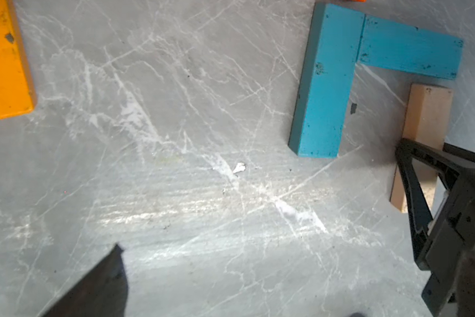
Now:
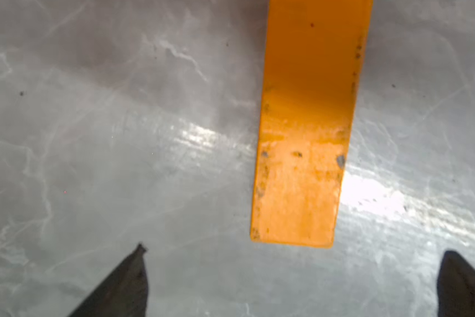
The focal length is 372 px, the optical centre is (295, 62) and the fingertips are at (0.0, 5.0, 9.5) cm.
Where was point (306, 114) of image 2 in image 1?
out of view
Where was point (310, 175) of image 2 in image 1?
out of view
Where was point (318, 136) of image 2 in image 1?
out of view
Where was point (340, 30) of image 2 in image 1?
out of view
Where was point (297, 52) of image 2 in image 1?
out of view
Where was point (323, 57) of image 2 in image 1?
out of view
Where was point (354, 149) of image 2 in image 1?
[35, 39]
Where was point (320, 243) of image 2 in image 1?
[23, 108]
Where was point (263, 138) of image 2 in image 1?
out of view
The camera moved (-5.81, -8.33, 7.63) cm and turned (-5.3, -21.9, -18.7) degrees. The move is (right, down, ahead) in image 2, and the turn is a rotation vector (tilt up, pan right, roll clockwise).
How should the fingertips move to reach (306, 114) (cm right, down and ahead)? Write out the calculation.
Same point in image 1: out of view, so can't triangulate
Depth ≈ 11.1 cm
Right of the camera ≈ 0.4 cm
Down from the camera ≈ 1.4 cm
From the fingertips = (right, down, depth) - fingertips = (0.4, 1.4, 11.1) - (0.0, 5.0, 9.5) = (0.4, -3.6, 1.6) cm
Would the fingertips close on that exact spot? no
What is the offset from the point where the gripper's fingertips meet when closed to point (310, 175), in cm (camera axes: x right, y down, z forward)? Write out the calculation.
Same point in image 1: out of view, so can't triangulate
Depth ≈ 11.7 cm
Right of the camera ≈ 0.5 cm
Down from the camera ≈ 3.3 cm
From the fingertips = (right, down, depth) - fingertips = (0.5, 3.3, 11.7) - (0.0, 5.0, 9.5) = (0.5, -1.7, 2.2) cm
Would the fingertips close on that exact spot? no
